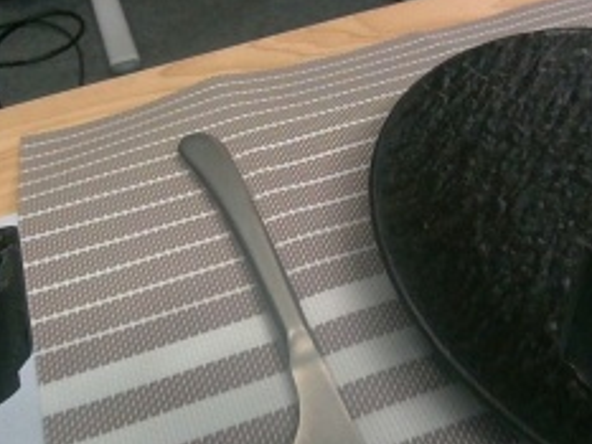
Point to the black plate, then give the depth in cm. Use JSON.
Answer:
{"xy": [567, 166], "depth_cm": 22.6}

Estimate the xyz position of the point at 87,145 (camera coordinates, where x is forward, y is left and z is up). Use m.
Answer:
(0.258, 0.101, 0.037)

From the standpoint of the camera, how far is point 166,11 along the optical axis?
4.684 feet

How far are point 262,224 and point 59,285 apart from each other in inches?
3.15

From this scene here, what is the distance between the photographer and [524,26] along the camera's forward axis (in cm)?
32.3

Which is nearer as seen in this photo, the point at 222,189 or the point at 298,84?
the point at 222,189

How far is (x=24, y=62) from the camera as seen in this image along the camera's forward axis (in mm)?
1302

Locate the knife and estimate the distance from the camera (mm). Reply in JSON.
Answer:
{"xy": [278, 308], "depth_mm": 191}

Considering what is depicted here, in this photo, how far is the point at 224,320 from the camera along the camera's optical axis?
0.192 metres

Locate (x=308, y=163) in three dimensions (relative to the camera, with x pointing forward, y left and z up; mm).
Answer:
(239, -5, 25)

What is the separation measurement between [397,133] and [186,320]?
107mm

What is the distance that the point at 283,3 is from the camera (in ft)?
4.766

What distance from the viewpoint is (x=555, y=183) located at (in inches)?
8.70

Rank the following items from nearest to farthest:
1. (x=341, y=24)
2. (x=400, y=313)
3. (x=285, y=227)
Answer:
(x=400, y=313), (x=285, y=227), (x=341, y=24)

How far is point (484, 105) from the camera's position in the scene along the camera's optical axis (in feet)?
0.778

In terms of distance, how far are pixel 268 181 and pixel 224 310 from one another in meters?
0.063

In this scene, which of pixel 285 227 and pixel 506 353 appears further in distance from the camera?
pixel 285 227

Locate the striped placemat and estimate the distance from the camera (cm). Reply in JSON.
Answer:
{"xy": [125, 308], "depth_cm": 19.3}

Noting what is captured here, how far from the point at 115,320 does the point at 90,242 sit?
3.8 cm

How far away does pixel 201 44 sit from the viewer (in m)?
1.342
